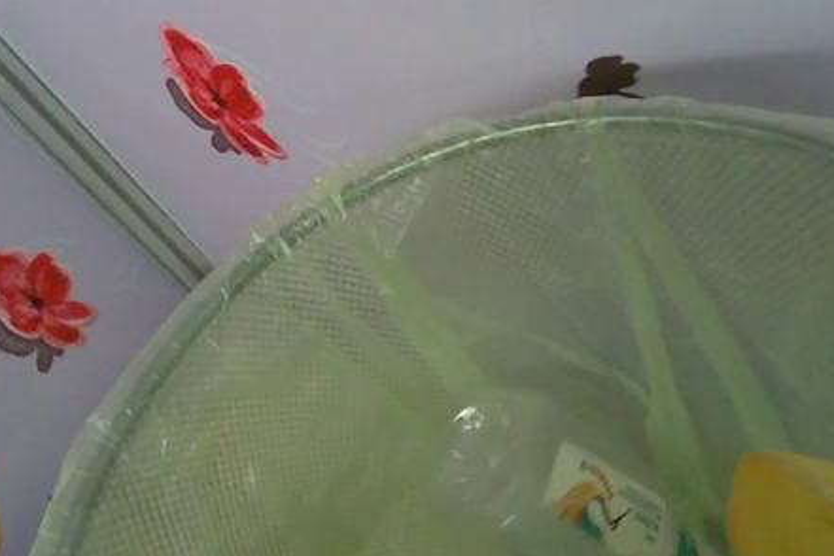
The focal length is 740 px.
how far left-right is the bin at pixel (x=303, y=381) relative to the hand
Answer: Roughly 1.8 cm left for the bin at pixel (x=303, y=381).
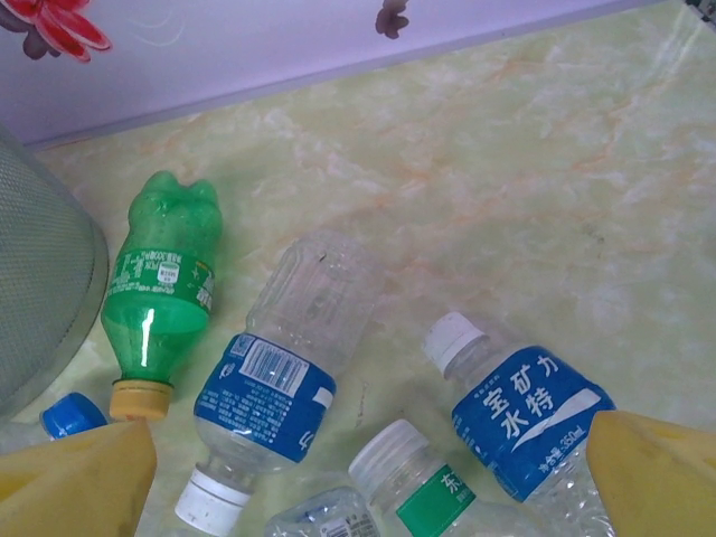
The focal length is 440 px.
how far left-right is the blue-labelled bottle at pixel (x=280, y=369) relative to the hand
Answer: Roughly 4.1 cm left for the blue-labelled bottle at pixel (x=280, y=369).
